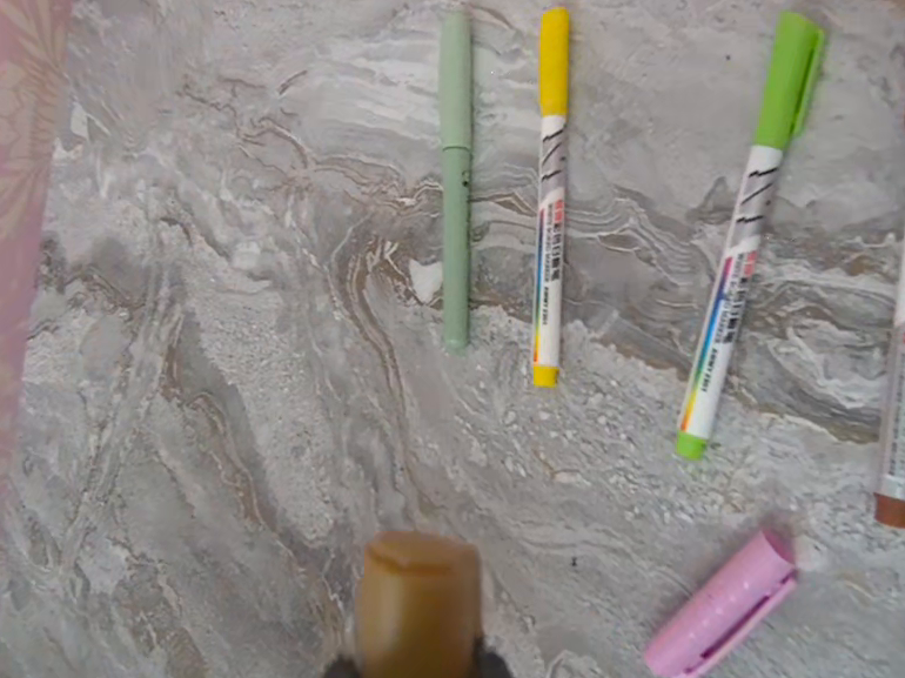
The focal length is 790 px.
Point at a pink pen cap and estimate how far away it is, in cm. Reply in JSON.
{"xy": [750, 583], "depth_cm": 24.2}
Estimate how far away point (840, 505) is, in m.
0.239
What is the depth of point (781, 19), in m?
0.262
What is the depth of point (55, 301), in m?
0.570
